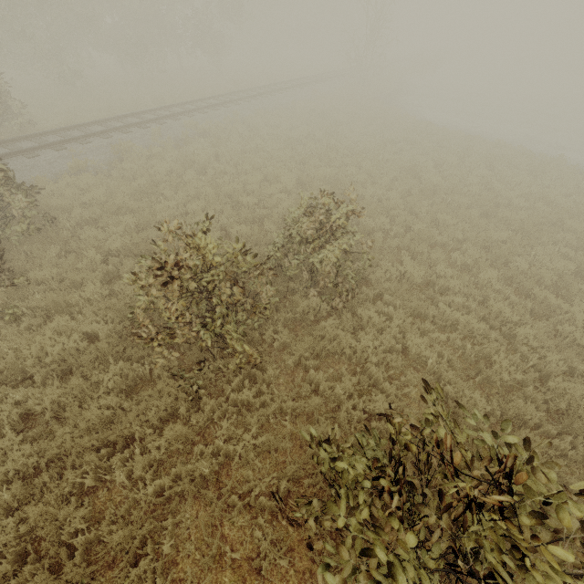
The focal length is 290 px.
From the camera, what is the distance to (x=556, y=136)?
779 inches

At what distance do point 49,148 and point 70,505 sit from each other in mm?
13388

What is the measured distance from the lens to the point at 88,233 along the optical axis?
7906 mm

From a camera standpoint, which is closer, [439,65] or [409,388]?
[409,388]

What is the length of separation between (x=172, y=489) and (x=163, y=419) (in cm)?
121

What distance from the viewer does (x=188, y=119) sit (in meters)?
15.6

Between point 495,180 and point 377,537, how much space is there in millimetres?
14508

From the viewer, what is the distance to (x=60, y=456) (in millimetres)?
4195

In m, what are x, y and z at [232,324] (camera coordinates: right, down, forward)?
(-0.95, 0.52, 4.66)

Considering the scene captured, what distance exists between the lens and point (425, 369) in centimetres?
593

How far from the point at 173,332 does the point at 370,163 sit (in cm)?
1143

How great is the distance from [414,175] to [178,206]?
9.77m

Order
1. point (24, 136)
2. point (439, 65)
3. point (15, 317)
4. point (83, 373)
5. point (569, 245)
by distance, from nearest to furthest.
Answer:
point (83, 373)
point (15, 317)
point (569, 245)
point (24, 136)
point (439, 65)

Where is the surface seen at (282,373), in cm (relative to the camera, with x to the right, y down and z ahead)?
(-19, 159, 570)

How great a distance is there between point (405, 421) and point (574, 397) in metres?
4.54

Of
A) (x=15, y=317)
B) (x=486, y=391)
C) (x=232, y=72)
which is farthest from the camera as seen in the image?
(x=232, y=72)

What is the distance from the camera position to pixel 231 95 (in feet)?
65.9

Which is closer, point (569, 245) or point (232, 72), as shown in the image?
point (569, 245)

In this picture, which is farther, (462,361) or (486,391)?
(462,361)

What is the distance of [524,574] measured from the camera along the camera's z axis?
1.92m

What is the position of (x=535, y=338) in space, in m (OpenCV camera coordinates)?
(5.23, 0.99, 6.28)

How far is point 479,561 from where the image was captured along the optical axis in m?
2.28
